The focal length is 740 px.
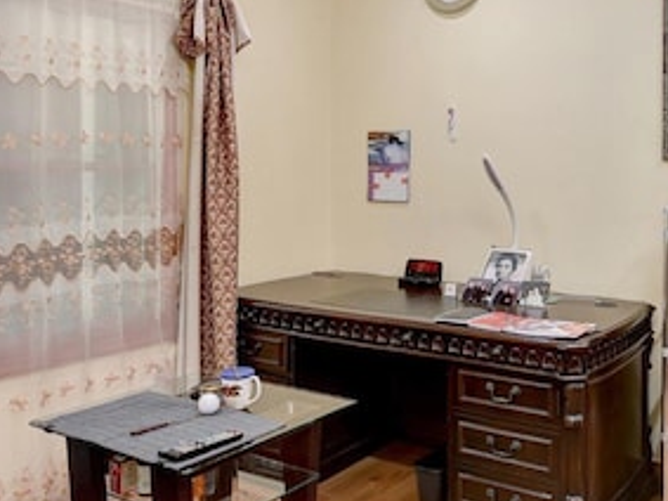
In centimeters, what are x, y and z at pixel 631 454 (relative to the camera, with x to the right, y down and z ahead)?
(118, 80, 289)

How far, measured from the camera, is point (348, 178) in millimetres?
4045

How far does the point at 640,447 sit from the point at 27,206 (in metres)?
2.54

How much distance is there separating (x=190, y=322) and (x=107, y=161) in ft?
2.48

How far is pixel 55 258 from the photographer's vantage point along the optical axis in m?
2.94

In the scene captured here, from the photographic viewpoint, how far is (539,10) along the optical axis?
321cm

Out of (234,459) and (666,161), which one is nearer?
(234,459)

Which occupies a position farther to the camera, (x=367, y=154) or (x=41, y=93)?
(x=367, y=154)

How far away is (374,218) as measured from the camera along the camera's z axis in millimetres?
3948

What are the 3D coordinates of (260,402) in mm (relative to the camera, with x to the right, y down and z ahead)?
(-212, 466, 2471)

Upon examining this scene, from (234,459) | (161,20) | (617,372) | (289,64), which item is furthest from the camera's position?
(289,64)

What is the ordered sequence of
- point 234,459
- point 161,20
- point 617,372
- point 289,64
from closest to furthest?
1. point 234,459
2. point 617,372
3. point 161,20
4. point 289,64

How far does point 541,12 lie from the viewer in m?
3.20

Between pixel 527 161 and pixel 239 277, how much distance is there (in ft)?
4.85

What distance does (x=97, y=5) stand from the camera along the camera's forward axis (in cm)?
297

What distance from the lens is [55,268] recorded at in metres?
2.94

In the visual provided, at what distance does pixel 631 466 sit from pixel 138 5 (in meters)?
2.71

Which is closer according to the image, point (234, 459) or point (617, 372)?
point (234, 459)

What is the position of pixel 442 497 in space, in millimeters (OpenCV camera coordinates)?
(426, 913, 2884)

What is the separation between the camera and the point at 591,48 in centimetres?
307

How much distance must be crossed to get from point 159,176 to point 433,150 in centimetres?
131

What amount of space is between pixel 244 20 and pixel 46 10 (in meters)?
0.92

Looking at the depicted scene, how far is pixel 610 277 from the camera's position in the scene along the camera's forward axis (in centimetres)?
312
